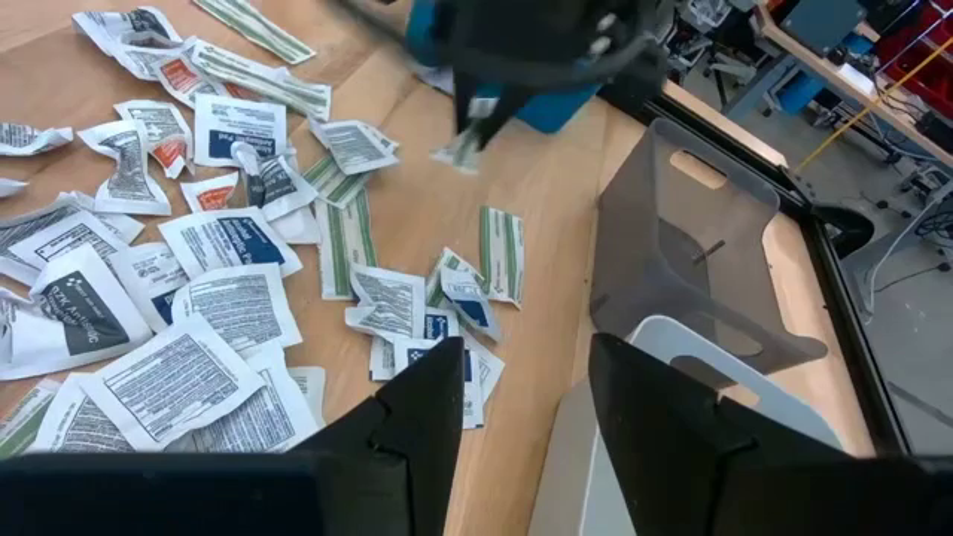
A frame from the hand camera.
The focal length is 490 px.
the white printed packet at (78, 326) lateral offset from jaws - 7 inches left
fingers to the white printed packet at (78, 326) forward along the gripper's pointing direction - 3 inches
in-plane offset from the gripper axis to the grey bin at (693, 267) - 7 inches right, 4 inches down
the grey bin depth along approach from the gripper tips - 13 inches
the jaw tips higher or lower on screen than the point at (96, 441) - higher
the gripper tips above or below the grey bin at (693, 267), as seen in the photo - below
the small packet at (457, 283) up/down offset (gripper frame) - 2 inches down
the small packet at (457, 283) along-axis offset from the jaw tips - 7 inches
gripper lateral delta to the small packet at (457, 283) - 1 inch left
